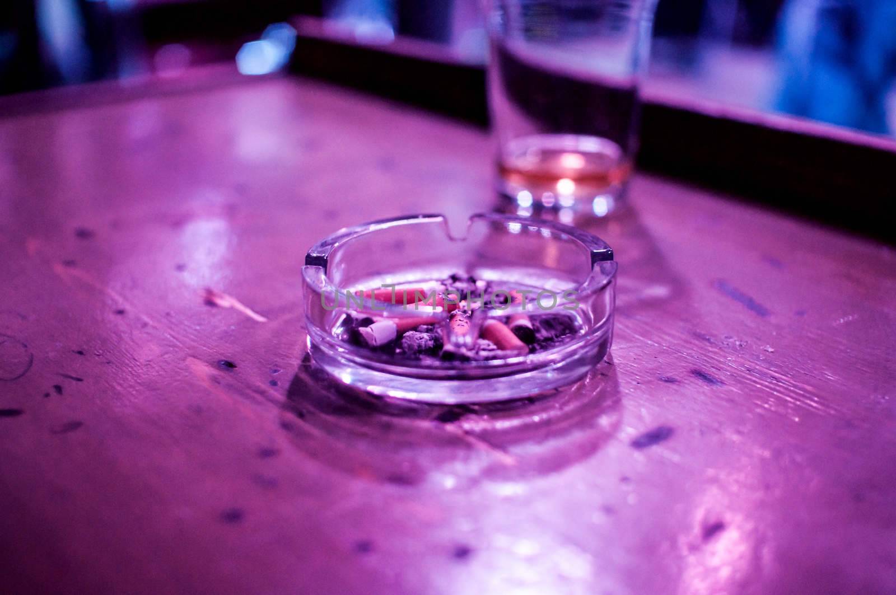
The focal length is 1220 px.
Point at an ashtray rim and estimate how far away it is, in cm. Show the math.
Location: (399, 310)
Endpoints: (304, 307), (611, 302)
Apparent size = √((611 - 304)² + (307 - 302)²) = 307 px
Physical size ≈ 10.2 cm
Depth = focal length × physical size / apparent size = 1220 × 10.2 / 307 = 40.5 cm
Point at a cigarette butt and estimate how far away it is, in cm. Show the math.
Location: (390, 329)
Endpoints: (357, 335), (437, 318)
Apparent size = √((437 - 357)² + (335 - 318)²) = 82 px
Physical size ≈ 2.7 cm
Depth = focal length × physical size / apparent size = 1220 × 2.7 / 82 = 40.2 cm
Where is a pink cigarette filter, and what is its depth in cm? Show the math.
Location: (397, 295)
Endpoints: (355, 294), (425, 295)
Apparent size = √((425 - 355)² + (295 - 294)²) = 70 px
Physical size ≈ 2.6 cm
Depth = focal length × physical size / apparent size = 1220 × 2.6 / 70 = 45.3 cm
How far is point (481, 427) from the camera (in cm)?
38.4
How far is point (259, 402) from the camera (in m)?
0.399
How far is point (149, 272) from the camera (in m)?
0.509
